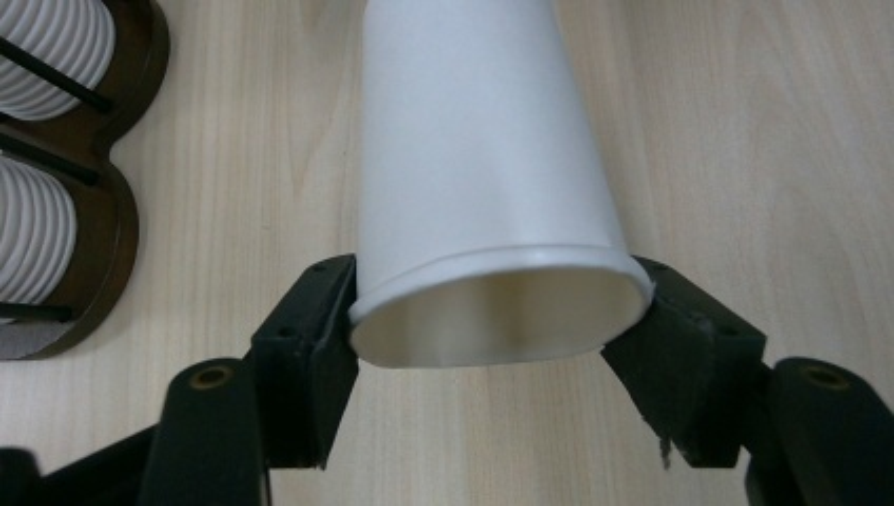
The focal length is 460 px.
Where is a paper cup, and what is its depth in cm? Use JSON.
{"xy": [486, 262], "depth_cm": 6.2}
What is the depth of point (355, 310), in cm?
7.6
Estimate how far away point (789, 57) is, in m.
0.182
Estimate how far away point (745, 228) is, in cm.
17.1
